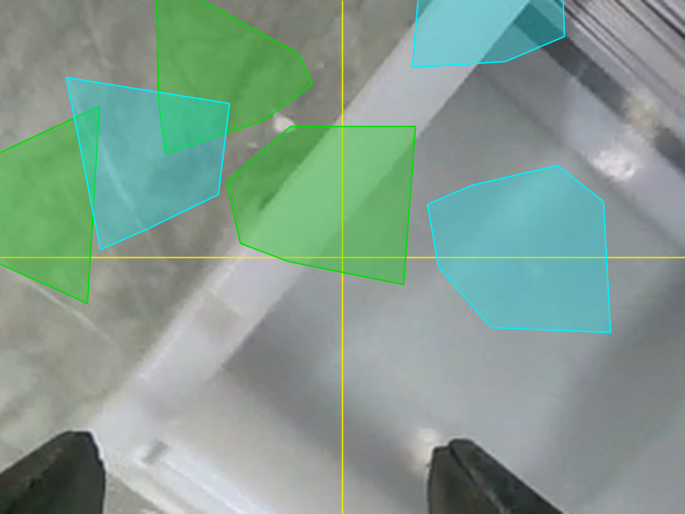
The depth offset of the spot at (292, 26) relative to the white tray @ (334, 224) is 7.1cm.
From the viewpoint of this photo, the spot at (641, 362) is 23.7cm away.
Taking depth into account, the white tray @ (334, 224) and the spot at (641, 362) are 11.8cm apart.
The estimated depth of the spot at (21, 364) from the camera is 23.7cm.
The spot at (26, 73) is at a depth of 22.2cm.
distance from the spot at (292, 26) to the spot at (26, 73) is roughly 6.1cm
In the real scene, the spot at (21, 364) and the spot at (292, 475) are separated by 7.3cm, point to point.
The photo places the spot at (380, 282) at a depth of 23.3cm.
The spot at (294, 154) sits 22.6cm from the camera.
